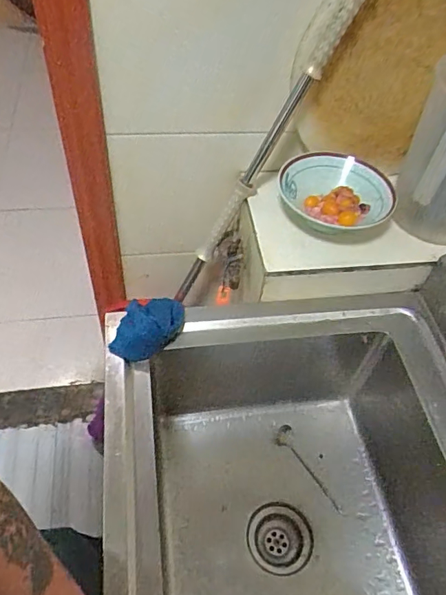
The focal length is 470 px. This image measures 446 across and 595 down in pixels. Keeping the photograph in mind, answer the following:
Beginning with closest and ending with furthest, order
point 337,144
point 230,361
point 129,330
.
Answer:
point 129,330
point 230,361
point 337,144

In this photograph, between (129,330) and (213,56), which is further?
(213,56)

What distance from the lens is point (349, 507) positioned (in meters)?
0.856

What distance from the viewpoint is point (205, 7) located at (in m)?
0.791

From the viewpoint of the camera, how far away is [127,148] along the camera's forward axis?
0.886 meters

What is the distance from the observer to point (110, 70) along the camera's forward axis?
938 millimetres

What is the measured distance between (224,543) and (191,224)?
62.8cm

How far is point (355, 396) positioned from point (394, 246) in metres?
0.331

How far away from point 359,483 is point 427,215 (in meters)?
0.511

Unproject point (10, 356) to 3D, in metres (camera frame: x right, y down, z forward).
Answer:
(-0.710, 0.197, 1.577)

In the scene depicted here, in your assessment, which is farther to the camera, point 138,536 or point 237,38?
point 237,38

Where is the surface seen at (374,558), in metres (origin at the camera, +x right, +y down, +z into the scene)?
(0.259, 0.444, 0.804)

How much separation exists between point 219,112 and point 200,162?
0.214 m

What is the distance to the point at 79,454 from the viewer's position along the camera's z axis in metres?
1.437

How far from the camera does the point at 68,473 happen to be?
1420 millimetres

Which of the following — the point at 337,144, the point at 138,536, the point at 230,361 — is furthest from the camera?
the point at 337,144

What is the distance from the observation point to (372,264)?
805 millimetres

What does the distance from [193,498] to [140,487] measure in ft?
0.795

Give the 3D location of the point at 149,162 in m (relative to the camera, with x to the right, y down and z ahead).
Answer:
(-0.145, -0.264, 0.921)

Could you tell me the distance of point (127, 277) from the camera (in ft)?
3.593

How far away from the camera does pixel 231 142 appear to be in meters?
0.874

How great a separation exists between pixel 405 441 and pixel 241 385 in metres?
0.346

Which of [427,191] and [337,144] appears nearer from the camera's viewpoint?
[427,191]
